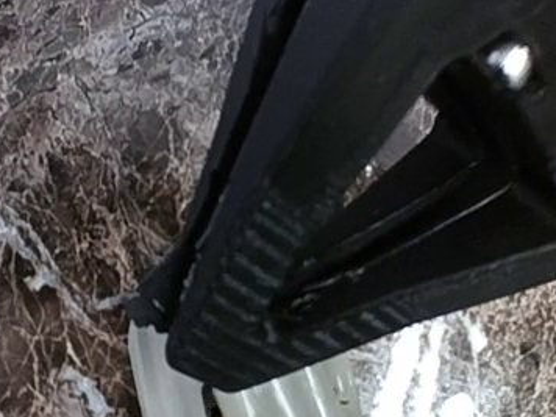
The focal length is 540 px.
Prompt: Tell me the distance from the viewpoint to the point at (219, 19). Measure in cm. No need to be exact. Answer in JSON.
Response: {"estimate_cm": 17}

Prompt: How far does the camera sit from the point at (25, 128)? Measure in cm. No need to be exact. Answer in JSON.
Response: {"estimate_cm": 14}

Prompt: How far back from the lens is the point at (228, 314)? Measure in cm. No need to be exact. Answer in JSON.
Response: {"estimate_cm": 7}

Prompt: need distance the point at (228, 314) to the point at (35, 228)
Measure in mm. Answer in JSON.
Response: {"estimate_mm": 83}

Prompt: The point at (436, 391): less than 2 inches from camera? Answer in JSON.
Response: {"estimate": false}

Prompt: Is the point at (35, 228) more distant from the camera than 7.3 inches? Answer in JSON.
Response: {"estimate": false}

